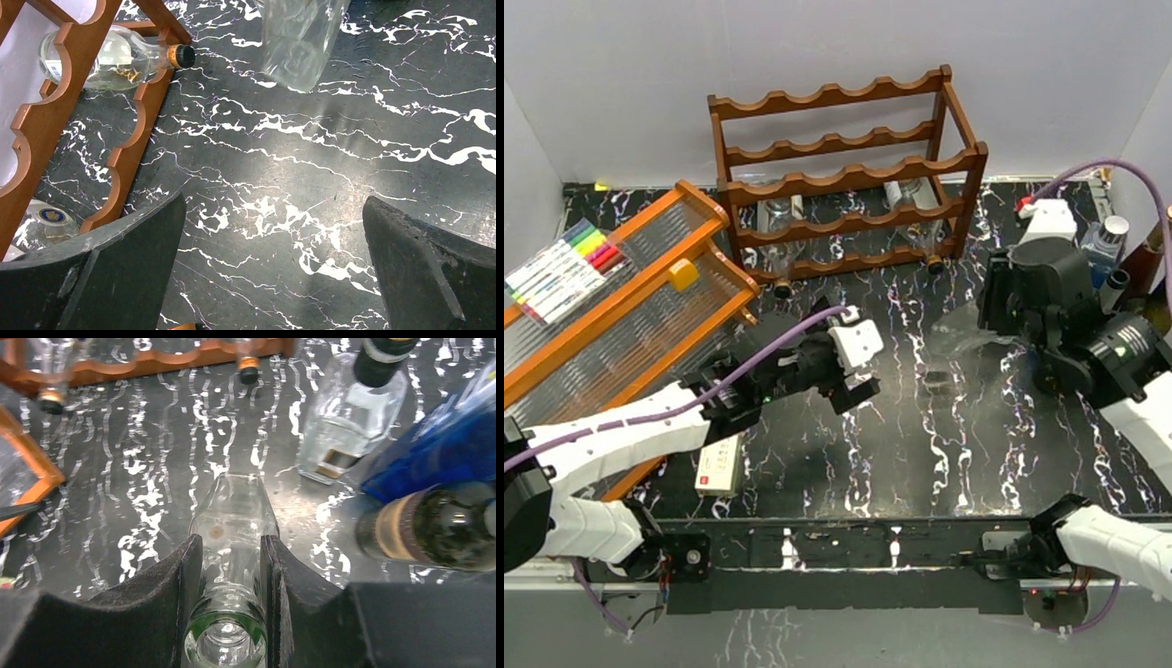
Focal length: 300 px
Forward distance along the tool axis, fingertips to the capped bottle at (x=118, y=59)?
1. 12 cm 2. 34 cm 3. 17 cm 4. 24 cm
2.
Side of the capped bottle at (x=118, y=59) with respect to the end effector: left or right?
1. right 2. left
2.
